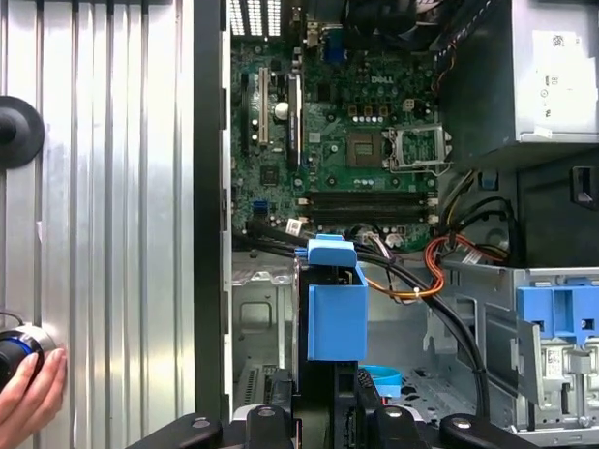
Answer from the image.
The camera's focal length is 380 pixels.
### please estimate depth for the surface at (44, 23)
44.8 cm

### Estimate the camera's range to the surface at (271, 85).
43.9 cm

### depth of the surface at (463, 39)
39.8 cm

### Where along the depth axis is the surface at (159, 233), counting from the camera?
44.4 cm

